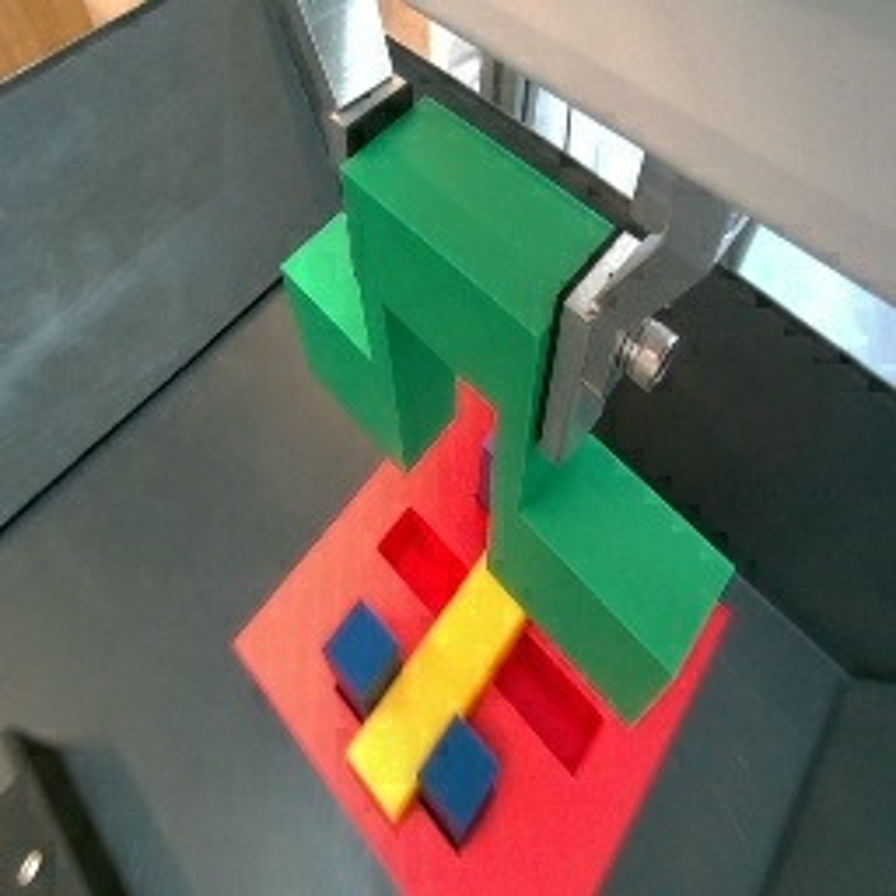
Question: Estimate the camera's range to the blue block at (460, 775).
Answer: 27 centimetres.

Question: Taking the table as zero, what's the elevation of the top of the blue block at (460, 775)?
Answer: 11 centimetres.

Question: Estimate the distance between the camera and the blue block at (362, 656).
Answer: 29 centimetres.

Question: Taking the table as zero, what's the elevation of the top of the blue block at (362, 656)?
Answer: 11 centimetres.

